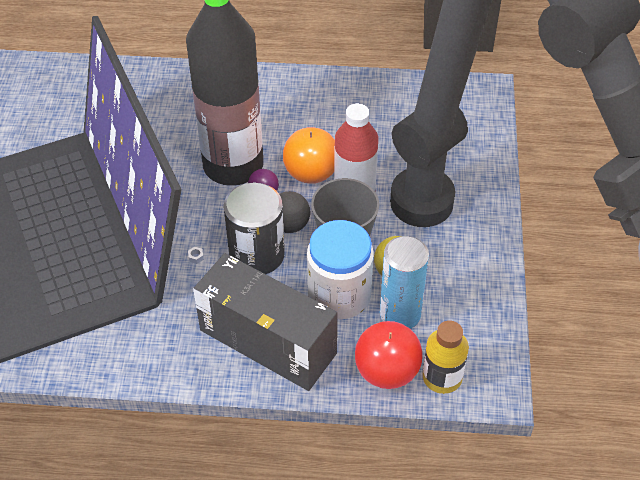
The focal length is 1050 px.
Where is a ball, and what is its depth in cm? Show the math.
Position in the image: (294, 211)
Edges: (293, 192), (298, 230)
Apparent size = √((298 − 293)² + (230 − 192)²) = 38 px
Actual size ≈ 5.1 cm
Depth = focal length × actual size ÷ apparent size = 1050 × 5.1 ÷ 38 = 140.9 cm
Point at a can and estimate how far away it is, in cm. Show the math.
Position in the image: (403, 280)
Edges: (382, 278), (424, 284)
Apparent size = √((424 − 382)² + (284 − 278)²) = 42 px
Actual size ≈ 5.0 cm
Depth = focal length × actual size ÷ apparent size = 1050 × 5.0 ÷ 42 = 125.0 cm
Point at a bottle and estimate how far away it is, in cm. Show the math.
Position in the image: (356, 147)
Edges: (335, 145), (377, 148)
Apparent size = √((377 − 335)² + (148 − 145)²) = 42 px
Actual size ≈ 5.5 cm
Depth = focal length × actual size ÷ apparent size = 1050 × 5.5 ÷ 42 = 137.5 cm
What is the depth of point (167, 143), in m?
1.534
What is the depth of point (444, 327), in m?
1.213
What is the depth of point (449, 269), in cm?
139.0
